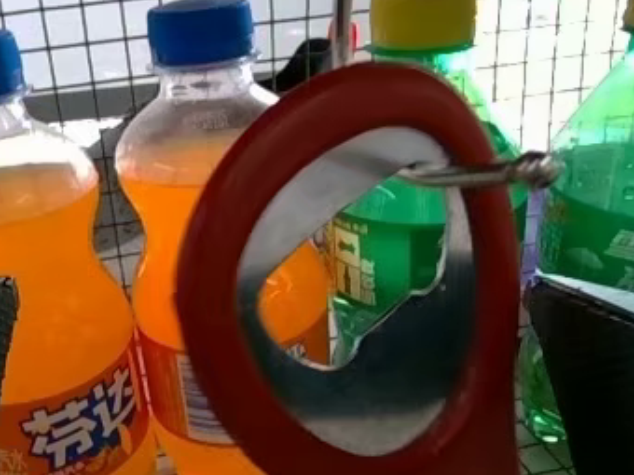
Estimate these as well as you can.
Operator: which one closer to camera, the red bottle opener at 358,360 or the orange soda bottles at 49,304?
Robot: The red bottle opener.
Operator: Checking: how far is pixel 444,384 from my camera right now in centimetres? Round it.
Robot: ~9 cm.
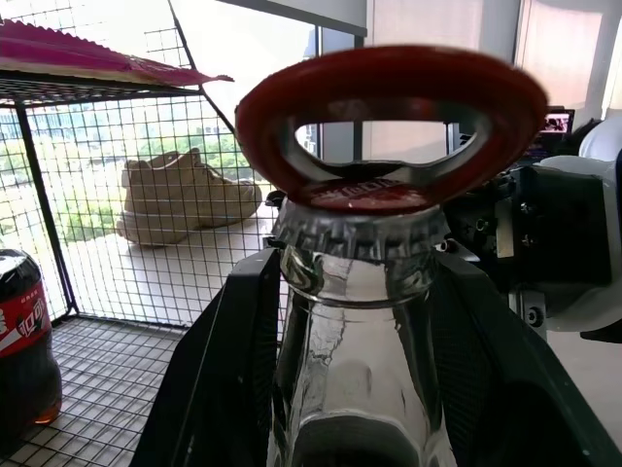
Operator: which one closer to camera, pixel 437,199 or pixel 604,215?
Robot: Pixel 437,199.
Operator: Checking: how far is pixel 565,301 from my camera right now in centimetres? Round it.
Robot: ~14 cm.
